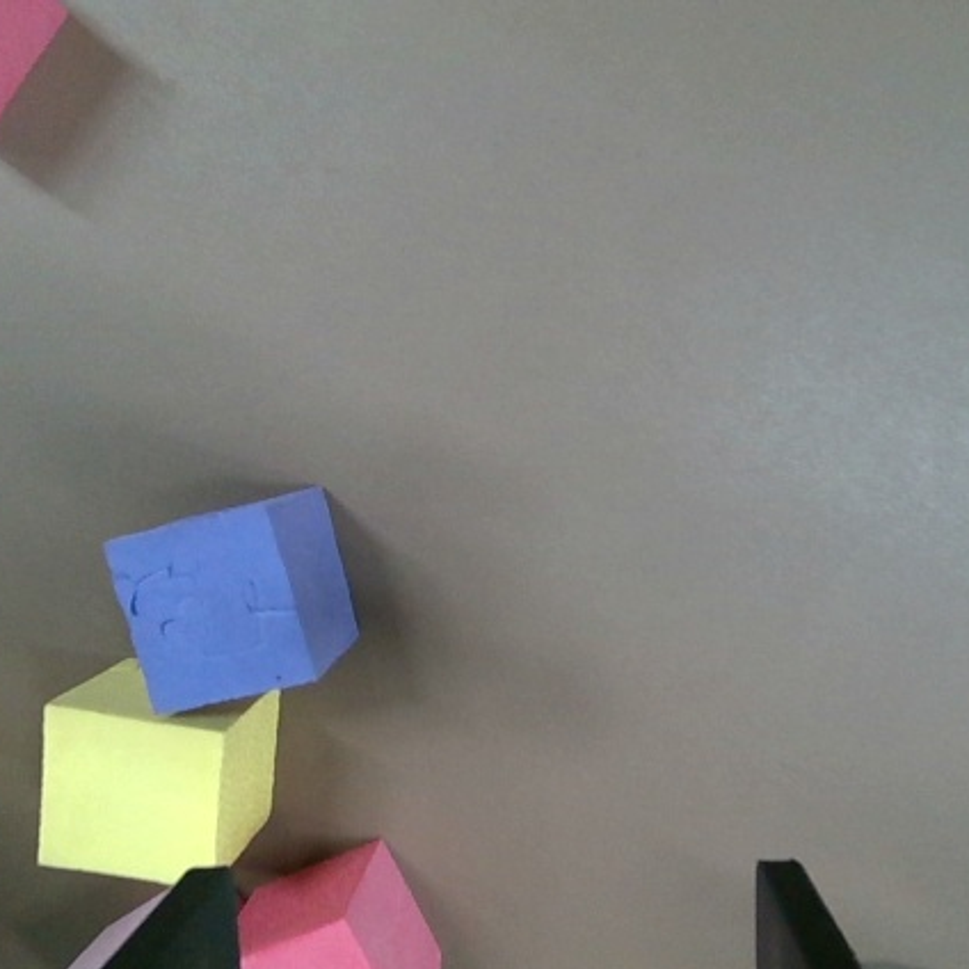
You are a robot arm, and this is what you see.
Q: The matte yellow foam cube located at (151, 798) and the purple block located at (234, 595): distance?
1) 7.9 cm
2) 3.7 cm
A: 1
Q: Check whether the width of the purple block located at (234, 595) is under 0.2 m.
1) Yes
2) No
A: 1
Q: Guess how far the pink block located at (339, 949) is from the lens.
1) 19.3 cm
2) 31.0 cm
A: 2
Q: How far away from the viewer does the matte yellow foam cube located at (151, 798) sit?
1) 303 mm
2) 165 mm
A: 1
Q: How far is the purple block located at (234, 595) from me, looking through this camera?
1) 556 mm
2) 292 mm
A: 2
